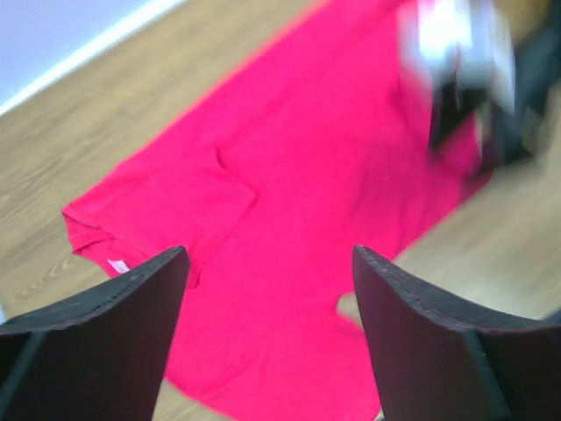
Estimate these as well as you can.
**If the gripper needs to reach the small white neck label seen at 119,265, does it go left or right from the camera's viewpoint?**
Left

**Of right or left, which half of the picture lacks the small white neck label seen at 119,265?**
Right

